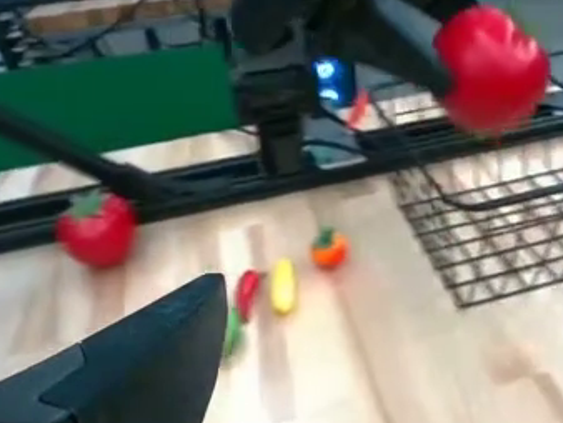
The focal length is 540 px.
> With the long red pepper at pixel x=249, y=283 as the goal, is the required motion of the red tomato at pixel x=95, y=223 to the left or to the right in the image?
right
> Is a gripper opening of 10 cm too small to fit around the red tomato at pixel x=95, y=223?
No
